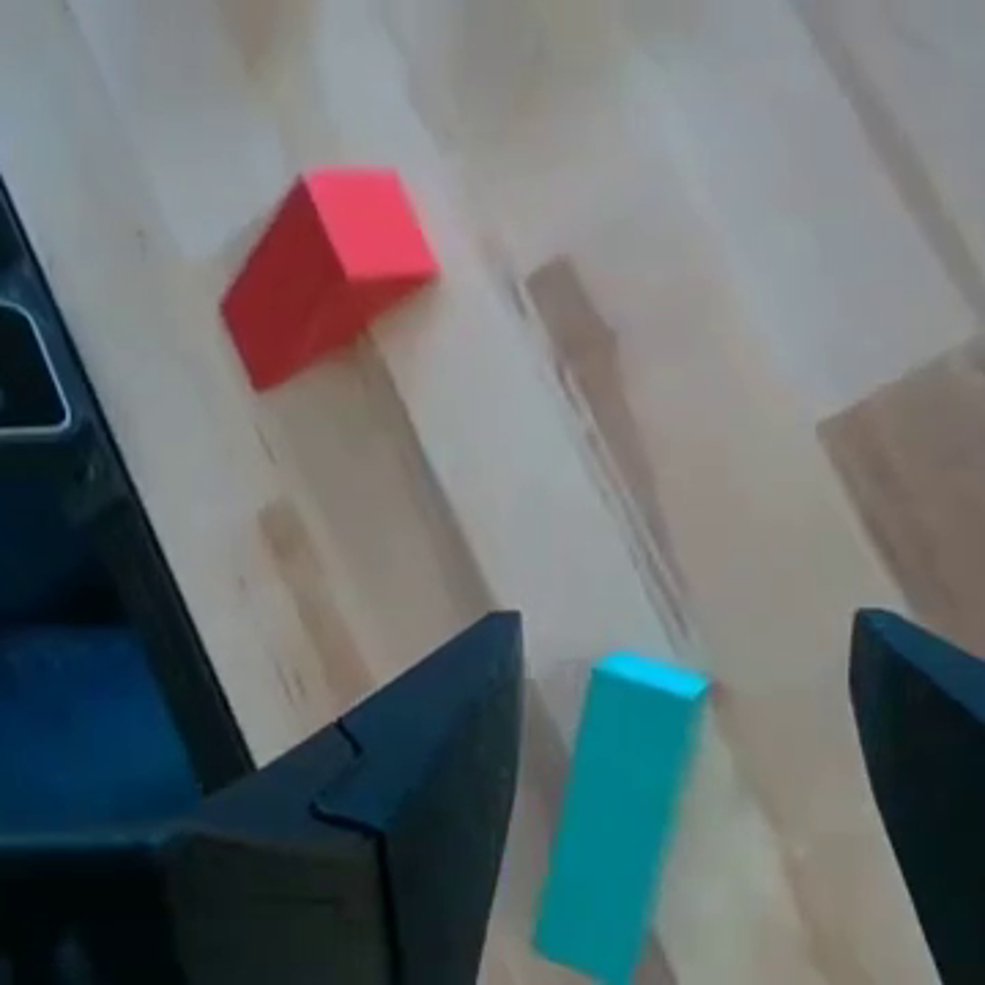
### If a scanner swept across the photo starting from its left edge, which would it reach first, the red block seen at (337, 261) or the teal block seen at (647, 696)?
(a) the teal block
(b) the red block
(b)

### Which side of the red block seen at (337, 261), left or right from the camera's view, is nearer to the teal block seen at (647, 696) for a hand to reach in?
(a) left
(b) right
(b)

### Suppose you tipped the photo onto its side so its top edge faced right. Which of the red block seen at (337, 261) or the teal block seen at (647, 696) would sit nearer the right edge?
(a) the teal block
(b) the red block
(b)

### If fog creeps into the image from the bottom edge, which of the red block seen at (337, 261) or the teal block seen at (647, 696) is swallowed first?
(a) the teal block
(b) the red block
(a)

